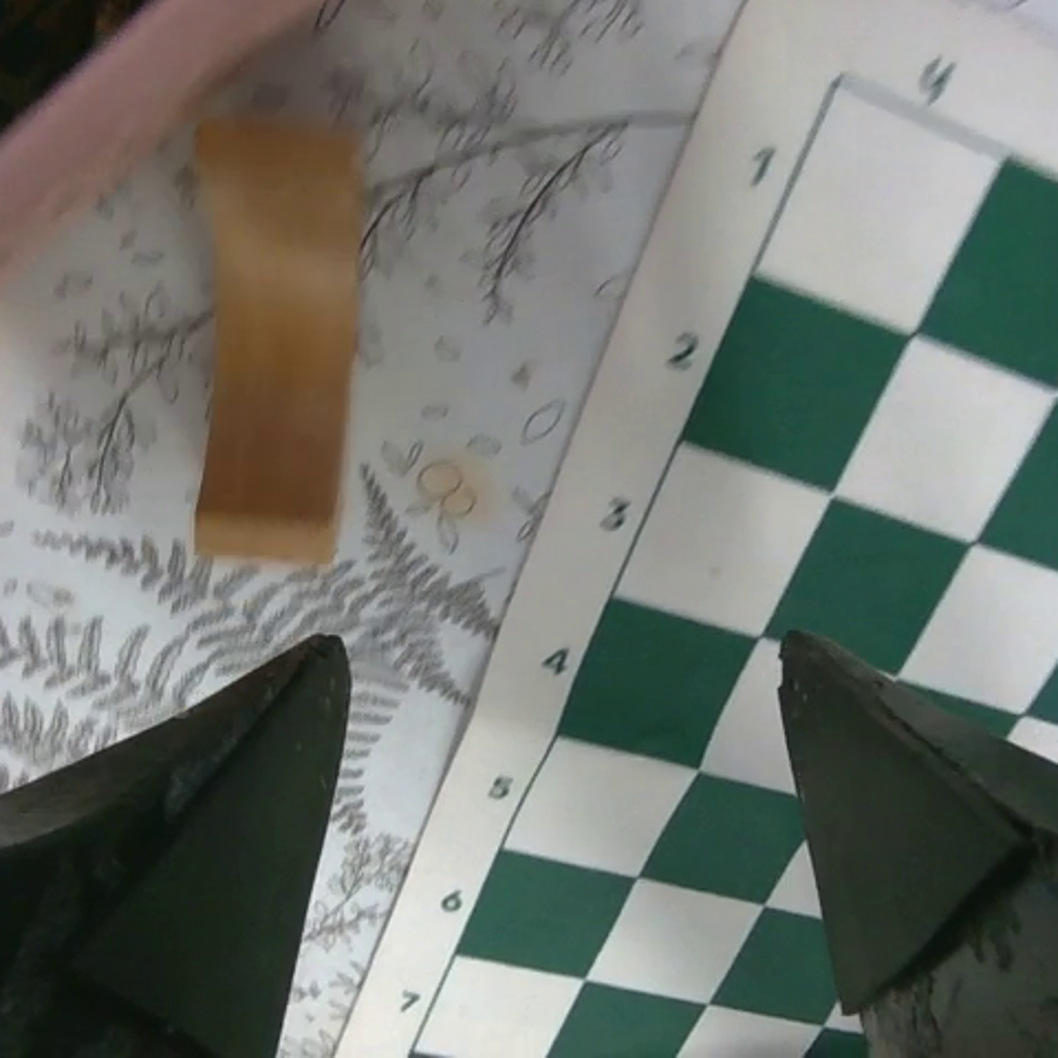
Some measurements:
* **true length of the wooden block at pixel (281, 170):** 0.075 m
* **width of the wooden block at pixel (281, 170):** 0.026 m
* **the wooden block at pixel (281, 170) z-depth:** 0.158 m
